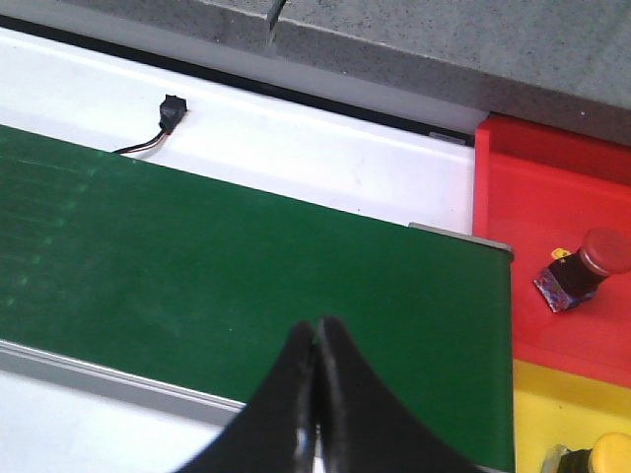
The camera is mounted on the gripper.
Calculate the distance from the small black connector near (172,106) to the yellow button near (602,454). approximately 43.2 cm
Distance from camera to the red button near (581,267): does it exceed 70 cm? no
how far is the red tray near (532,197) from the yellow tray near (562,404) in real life approximately 19.9 cm
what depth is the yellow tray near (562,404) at approximately 36.0 cm
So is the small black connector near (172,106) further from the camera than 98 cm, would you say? no
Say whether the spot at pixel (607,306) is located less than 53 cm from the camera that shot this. yes
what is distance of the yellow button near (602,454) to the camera approximately 27.3 cm
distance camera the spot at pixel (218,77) approximately 51.8 cm
